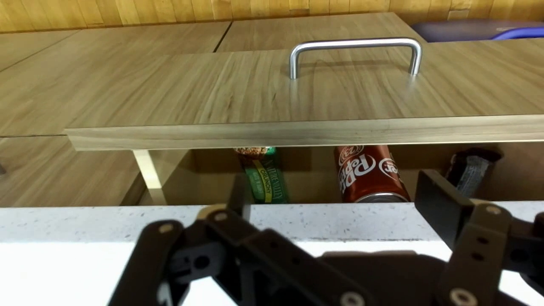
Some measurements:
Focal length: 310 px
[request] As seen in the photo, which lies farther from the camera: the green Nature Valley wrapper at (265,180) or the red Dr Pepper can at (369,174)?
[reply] The green Nature Valley wrapper sits farther back.
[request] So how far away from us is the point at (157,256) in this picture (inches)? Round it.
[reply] The point at (157,256) sits about 4 inches away.
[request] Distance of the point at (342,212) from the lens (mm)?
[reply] 235 millimeters, roughly.
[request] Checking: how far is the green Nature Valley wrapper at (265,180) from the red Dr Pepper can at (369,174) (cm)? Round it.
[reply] That's roughly 12 centimeters.
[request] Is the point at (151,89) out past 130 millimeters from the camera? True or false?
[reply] True
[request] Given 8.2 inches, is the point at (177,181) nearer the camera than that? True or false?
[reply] False
